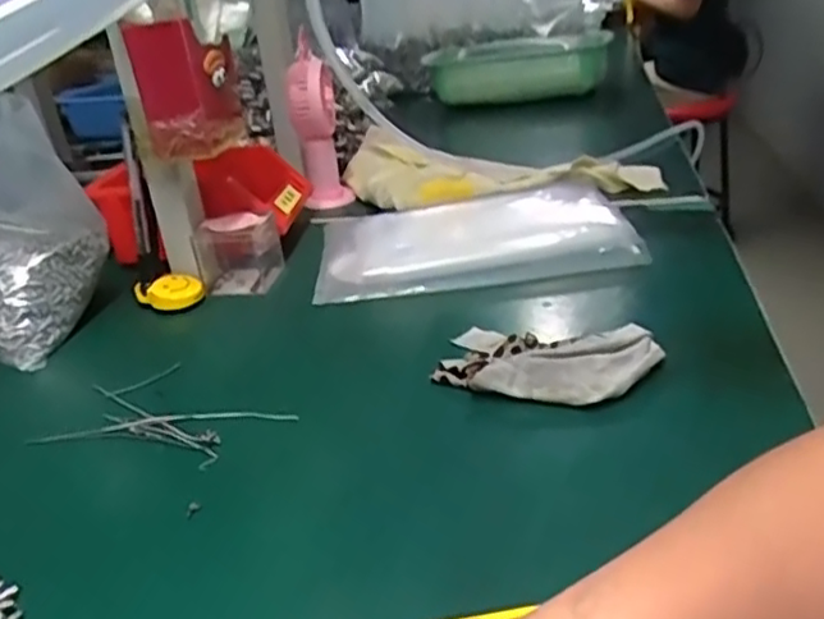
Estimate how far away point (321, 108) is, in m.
0.81
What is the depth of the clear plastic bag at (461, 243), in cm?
66.8
